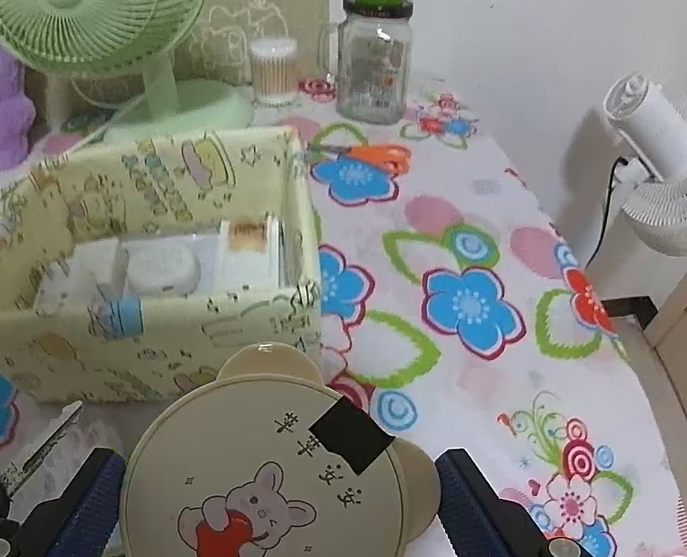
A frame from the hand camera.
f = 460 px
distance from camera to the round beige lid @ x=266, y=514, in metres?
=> 0.099m
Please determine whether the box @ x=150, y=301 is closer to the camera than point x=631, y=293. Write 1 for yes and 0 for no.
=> 1
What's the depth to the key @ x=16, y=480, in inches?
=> 3.7in
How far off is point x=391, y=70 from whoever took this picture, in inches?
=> 17.6in
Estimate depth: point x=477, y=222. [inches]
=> 15.7in
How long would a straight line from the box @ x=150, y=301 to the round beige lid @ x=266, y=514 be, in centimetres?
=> 12.9cm
